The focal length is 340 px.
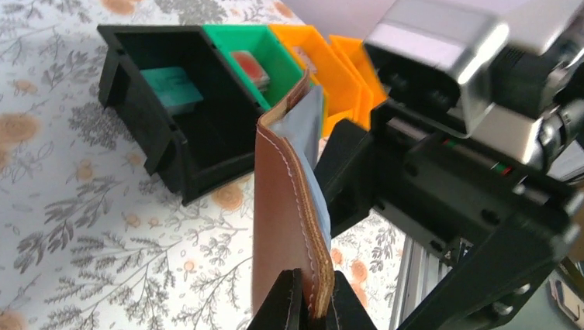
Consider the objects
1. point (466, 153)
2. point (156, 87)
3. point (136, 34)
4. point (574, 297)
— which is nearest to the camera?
point (466, 153)

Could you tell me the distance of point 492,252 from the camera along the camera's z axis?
118 mm

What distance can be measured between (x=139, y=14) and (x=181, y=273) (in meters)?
0.365

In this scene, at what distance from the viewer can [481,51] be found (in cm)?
9.6

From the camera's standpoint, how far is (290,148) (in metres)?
0.101

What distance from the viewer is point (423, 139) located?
15.8 cm

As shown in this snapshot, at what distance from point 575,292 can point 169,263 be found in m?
0.950

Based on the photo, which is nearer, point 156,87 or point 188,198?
point 188,198

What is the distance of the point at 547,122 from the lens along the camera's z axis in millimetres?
154

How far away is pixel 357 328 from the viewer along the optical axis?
60 mm

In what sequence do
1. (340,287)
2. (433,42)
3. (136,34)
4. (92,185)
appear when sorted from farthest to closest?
(136,34)
(92,185)
(433,42)
(340,287)

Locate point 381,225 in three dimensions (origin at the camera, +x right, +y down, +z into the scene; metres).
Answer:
(0.142, 0.095, 0.522)

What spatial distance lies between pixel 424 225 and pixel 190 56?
1.147 feet

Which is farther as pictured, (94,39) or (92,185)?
(94,39)

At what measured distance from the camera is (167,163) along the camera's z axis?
0.332 metres

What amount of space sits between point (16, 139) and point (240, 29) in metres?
0.282

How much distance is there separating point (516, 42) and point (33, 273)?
1.084 feet

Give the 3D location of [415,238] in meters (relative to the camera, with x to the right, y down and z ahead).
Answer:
(0.071, 0.042, 0.190)

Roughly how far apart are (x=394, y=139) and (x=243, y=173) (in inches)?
9.13

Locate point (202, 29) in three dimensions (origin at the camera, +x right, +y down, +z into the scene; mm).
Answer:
(-105, -160, 402)

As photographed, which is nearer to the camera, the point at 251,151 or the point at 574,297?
the point at 251,151

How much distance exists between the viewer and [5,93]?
32.0 centimetres

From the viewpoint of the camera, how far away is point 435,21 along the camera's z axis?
10.6 centimetres
